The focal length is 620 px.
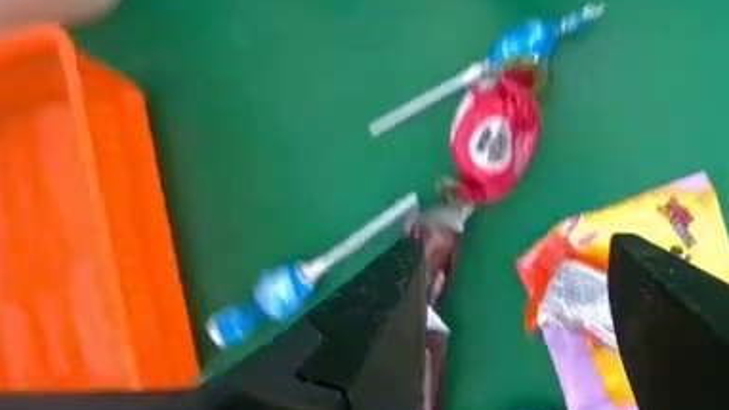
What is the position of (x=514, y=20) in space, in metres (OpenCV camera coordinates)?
(0.058, -0.072, 0.233)

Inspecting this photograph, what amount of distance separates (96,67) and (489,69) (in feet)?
0.47

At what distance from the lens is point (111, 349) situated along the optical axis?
0.28m

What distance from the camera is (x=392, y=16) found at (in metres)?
0.24

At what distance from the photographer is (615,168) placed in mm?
228

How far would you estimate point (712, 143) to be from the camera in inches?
8.58

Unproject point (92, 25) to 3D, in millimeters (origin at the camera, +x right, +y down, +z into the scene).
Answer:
(-115, -77, 279)

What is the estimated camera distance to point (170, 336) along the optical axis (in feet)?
0.82

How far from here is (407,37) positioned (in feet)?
0.80

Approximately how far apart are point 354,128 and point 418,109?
0.090ft

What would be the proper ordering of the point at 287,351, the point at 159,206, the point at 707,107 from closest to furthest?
1. the point at 287,351
2. the point at 707,107
3. the point at 159,206

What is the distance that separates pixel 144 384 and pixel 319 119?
11.5 centimetres

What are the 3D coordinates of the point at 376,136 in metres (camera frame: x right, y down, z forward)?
(0.006, -0.028, 0.250)

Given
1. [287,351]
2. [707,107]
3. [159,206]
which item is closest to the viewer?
[287,351]

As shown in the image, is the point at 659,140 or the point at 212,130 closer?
the point at 659,140

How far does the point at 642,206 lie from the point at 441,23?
0.346 ft

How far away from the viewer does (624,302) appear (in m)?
0.09

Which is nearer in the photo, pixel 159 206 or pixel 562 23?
pixel 562 23

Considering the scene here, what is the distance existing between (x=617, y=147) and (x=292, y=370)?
0.643ft

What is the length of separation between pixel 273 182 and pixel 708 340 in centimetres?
21.1

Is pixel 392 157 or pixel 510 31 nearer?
pixel 510 31

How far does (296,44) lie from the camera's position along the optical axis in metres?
0.26

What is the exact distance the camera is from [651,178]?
225 mm
